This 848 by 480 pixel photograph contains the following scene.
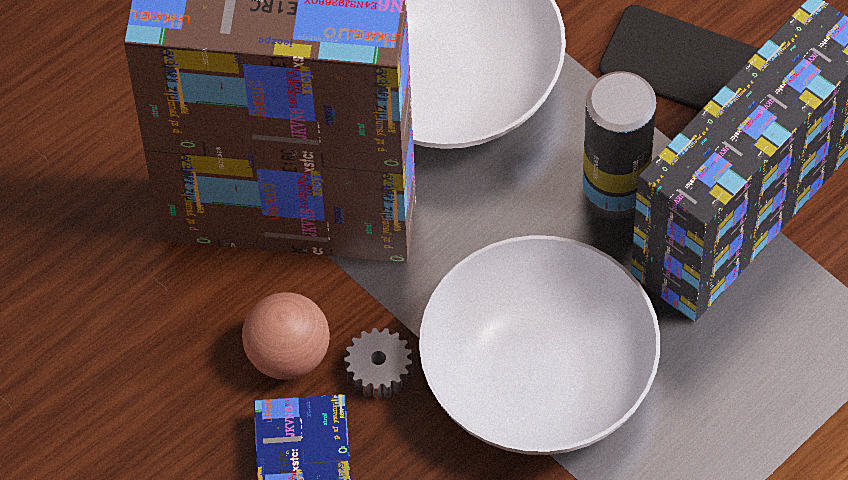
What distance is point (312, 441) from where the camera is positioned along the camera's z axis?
2.56 m

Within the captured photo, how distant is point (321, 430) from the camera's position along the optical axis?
8.413 ft

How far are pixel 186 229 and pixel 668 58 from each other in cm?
41.4

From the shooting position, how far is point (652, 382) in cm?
260.8

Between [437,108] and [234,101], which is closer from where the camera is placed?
[234,101]

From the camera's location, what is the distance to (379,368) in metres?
2.59

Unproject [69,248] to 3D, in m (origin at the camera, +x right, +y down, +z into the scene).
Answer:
(-0.279, 0.007, 2.673)

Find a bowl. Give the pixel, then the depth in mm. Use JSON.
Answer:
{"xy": [480, 66], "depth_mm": 2738}

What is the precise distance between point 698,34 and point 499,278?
28.2 cm

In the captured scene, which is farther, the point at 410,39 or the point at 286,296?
the point at 410,39

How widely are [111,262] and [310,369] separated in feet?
0.64

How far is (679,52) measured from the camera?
2.74 meters

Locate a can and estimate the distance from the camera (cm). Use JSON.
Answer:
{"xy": [617, 138], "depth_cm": 257.2}

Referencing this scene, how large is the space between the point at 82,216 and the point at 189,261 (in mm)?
95

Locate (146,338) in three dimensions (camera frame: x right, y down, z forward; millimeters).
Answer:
(-215, 76, 2635)

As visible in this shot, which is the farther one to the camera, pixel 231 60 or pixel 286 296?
pixel 286 296

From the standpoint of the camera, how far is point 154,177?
258.3cm

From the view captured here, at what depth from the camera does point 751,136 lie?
252.3 centimetres

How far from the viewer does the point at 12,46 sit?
2.76 m
